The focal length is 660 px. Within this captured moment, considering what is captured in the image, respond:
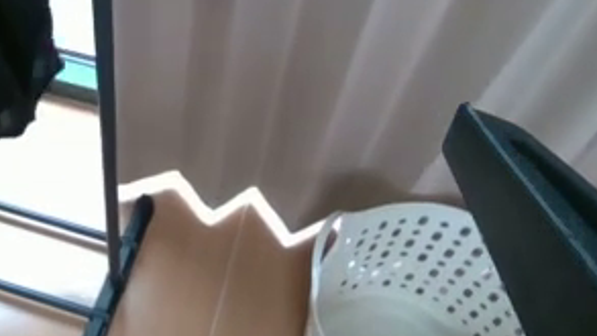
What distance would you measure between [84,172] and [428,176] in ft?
2.263

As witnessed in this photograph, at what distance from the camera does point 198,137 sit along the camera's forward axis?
1.278m

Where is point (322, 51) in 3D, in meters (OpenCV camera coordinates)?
(0.032, -0.180, 1.041)

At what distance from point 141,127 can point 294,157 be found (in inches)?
12.06

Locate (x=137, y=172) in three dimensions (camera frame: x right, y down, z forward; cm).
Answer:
(-34.2, 0.8, 135.7)

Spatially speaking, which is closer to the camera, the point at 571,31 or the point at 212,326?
the point at 571,31

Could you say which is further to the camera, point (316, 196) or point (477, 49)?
point (316, 196)

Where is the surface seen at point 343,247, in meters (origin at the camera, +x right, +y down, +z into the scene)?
(0.071, 0.139, 1.200)

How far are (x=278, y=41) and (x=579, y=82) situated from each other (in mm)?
420

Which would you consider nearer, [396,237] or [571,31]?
[571,31]

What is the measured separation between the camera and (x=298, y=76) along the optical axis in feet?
3.661

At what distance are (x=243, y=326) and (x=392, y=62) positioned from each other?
1.832 feet

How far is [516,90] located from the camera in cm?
101.1

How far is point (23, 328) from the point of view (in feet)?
3.720

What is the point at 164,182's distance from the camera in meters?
1.394

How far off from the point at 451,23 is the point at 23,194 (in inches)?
34.45

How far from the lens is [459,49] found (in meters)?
1.003

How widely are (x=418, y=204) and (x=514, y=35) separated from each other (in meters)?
0.333

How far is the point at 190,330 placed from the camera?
121.2 centimetres

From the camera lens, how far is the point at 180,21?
106.0 centimetres

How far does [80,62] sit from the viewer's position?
147.7cm
